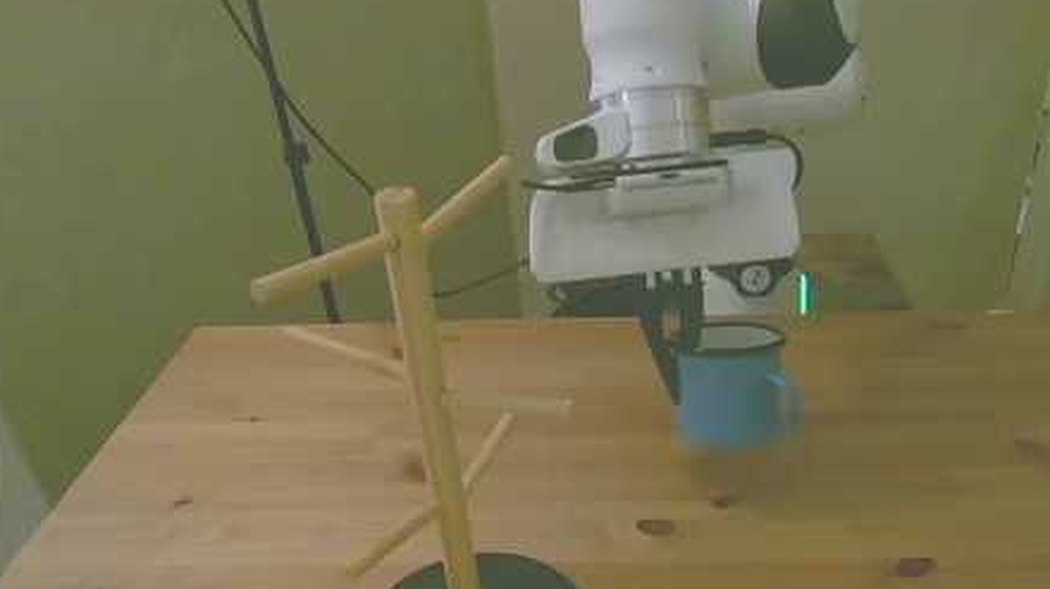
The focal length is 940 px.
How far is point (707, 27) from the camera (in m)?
0.694
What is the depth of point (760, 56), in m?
0.686
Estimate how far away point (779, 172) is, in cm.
68.2
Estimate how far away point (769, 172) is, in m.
0.681
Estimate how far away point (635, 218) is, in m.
0.680
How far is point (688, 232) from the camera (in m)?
0.683
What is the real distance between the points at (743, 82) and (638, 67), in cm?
10.6
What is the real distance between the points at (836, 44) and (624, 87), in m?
0.160
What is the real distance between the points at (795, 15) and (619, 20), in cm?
12.6
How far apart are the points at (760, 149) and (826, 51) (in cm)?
8.2
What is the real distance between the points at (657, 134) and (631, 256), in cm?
8.9
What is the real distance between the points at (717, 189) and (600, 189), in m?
0.086
